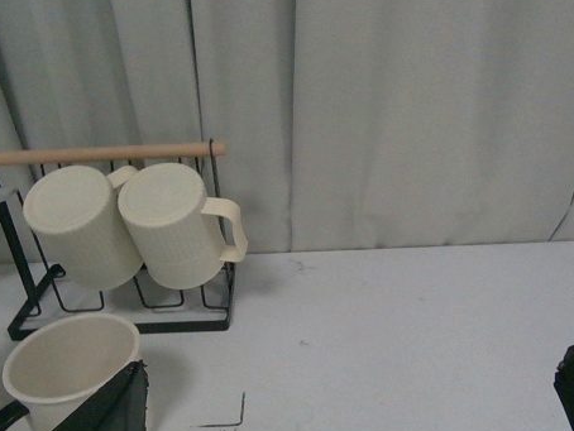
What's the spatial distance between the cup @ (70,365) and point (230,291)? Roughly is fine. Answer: 19 cm.
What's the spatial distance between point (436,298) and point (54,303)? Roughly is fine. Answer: 42 cm.
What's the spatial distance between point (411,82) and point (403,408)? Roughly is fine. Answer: 32 cm.
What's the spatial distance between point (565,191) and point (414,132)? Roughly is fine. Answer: 21 cm.
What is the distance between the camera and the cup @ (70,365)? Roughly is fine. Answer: 40 cm.
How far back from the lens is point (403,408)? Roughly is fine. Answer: 41 cm.
